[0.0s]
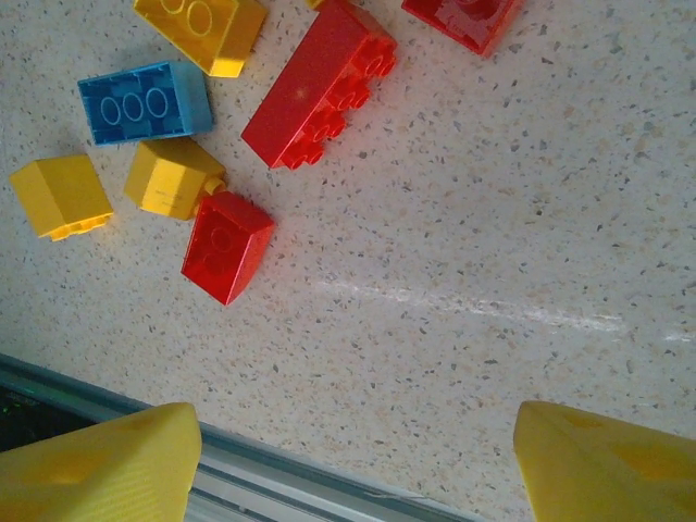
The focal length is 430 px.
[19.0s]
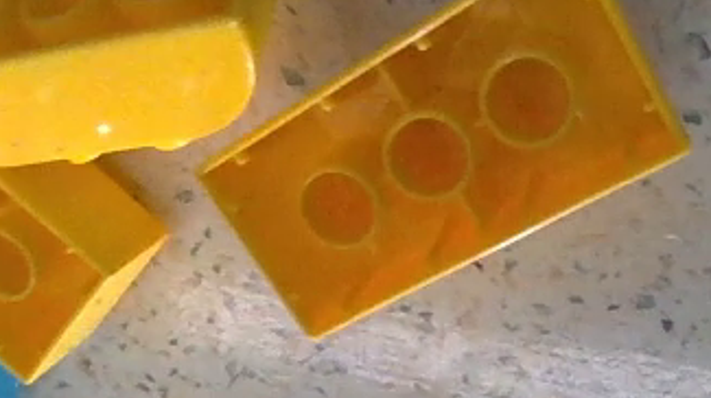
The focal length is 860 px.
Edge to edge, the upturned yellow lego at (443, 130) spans 3 cm.
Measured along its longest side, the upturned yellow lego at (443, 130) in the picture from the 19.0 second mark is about 6 cm.
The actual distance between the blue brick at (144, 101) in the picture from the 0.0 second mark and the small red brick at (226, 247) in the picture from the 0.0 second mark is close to 8 cm.
